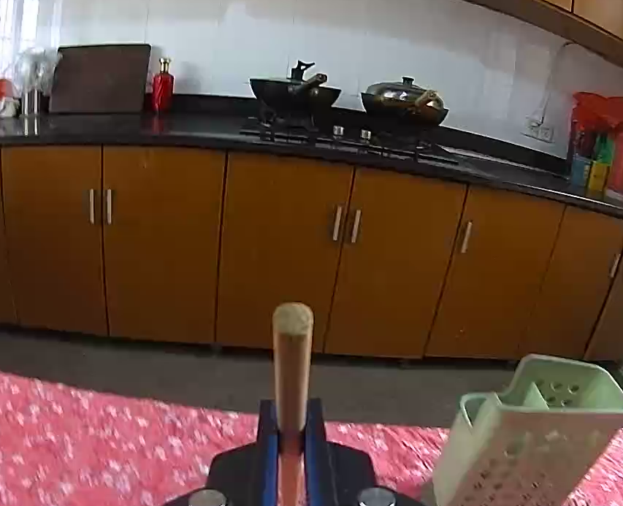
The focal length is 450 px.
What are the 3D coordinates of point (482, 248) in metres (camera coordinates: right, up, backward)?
(0.580, 0.025, -1.453)

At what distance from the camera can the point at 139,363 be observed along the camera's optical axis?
1.406 m

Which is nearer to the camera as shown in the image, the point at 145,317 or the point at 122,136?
the point at 122,136

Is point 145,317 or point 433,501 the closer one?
point 433,501

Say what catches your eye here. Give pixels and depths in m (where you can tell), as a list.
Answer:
- pale green perforated utensil holder [530, 442]: 0.261 m
- wooden chopstick [293, 369]
- red floral tablecloth [37, 485]: 0.273 m

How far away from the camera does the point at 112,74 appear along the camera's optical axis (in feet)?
5.151

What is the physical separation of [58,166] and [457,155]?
1.422 meters

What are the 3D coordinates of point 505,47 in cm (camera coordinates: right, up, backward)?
(87.2, 94.6, -174.2)

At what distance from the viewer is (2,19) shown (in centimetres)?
145.9

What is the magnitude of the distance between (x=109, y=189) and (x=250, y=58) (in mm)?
814

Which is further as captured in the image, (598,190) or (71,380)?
(598,190)

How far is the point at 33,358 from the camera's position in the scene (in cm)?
130.7

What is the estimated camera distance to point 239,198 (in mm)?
1314

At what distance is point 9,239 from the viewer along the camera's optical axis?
4.141 ft

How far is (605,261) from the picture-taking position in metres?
1.518

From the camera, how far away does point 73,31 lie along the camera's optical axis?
5.043 feet

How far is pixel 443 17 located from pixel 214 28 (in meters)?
0.950

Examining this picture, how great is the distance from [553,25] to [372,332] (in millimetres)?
1566
